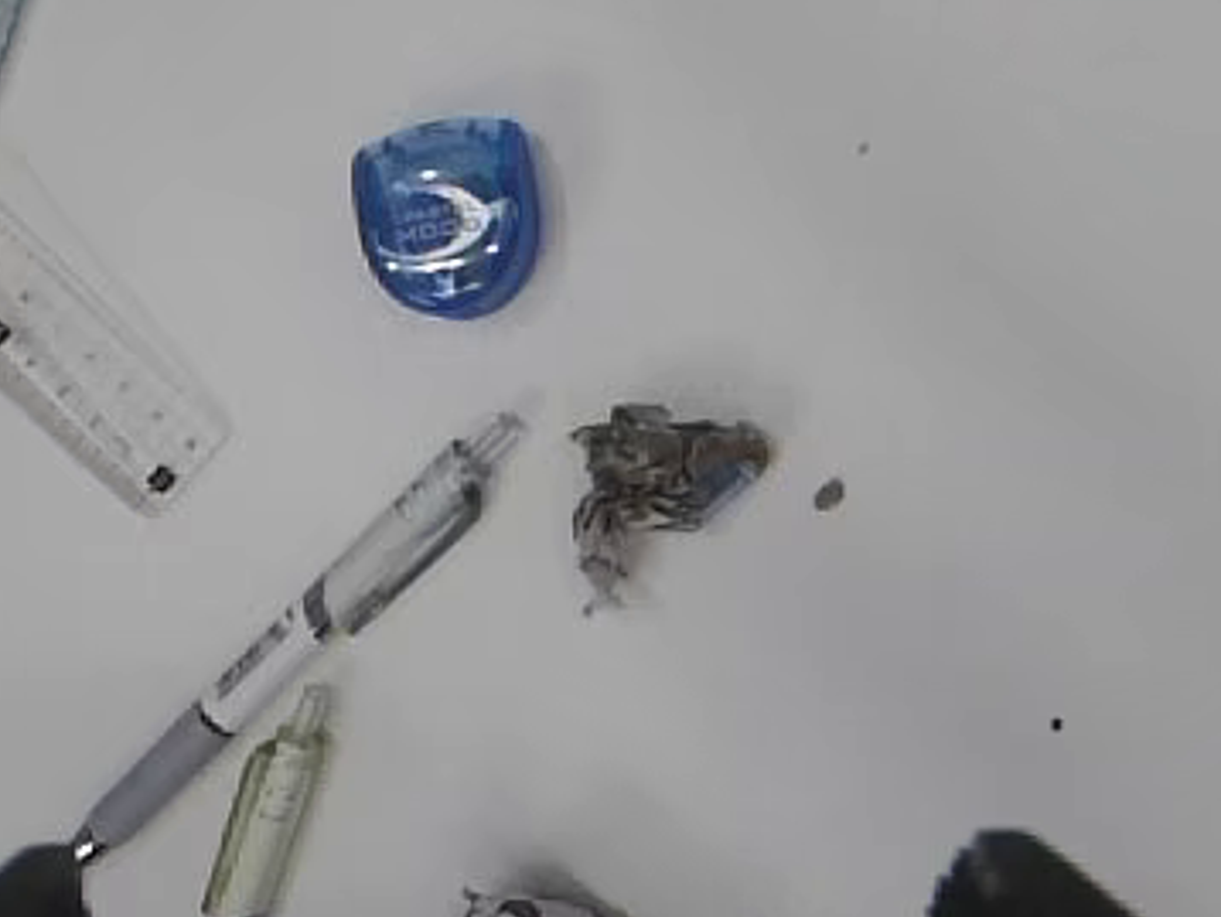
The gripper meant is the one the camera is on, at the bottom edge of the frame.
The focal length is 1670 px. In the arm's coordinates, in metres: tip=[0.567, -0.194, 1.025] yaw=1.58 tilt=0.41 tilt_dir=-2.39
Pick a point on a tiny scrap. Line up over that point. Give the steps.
Tiny scrap: pixel (666, 472)
Going straight down, the gripper lands at: (807, 517)
Offset right in the picture ≈ -0.026 m
Offset up in the picture ≈ 0.011 m
Picture right, in the arm's axes = (cos(yaw), sin(yaw)) = (cos(1.58), sin(1.58)) = (-0.009, 1.000)
Picture up, in the arm's axes = (-sin(yaw), cos(yaw)) = (-1.000, -0.009)
Move = offset right * picture right + offset up * picture up = -0.026 * (-0.009, 1.000) + 0.011 * (-1.000, -0.009) = (-0.011, -0.026) m
New position = tip + move = (0.567, -0.194) + (-0.011, -0.026) = (0.556, -0.220) m
Length of the move = sqrt((-0.011)^2 + (-0.026)^2) = 0.028 m
Lined up already (within 0.02 m)? 0.028 >= 0.02, so no
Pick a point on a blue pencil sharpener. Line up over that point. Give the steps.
Blue pencil sharpener: pixel (445, 199)
Going straight down, the gripper lands at: (807, 517)
Offset right in the picture ≈ -0.072 m
Offset up in the picture ≈ 0.066 m
Picture right, in the arm's axes = (cos(yaw), sin(yaw)) = (cos(1.58), sin(1.58)) = (-0.009, 1.000)
Picture up, in the arm's axes = (-sin(yaw), cos(yaw)) = (-1.000, -0.009)
Move = offset right * picture right + offset up * picture up = -0.072 * (-0.009, 1.000) + 0.066 * (-1.000, -0.009) = (-0.065, -0.073) m
New position = tip + move = (0.567, -0.194) + (-0.065, -0.073) = (0.502, -0.267) m
Length of the move = sqrt((-0.065)^2 + (-0.073)^2) = 0.098 m
Lined up already (within 0.02 m)? 0.098 >= 0.02, so no
